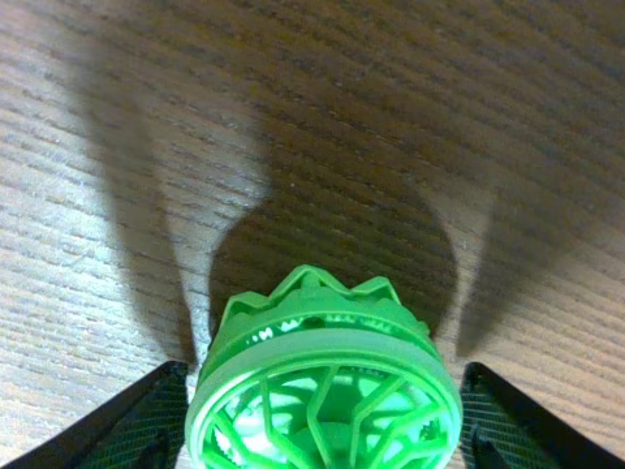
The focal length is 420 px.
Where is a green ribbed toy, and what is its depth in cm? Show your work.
Location: (327, 392)
Edge pixels: (203, 367), (443, 367)
Size in the image = 443 - 203 = 240 px
True size ≈ 4.2 cm
Depth = focal length × true size / size in the image = 420 × 4.2 / 240 = 7.3 cm
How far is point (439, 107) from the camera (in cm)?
7.2
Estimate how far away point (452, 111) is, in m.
0.073
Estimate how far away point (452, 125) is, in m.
0.074
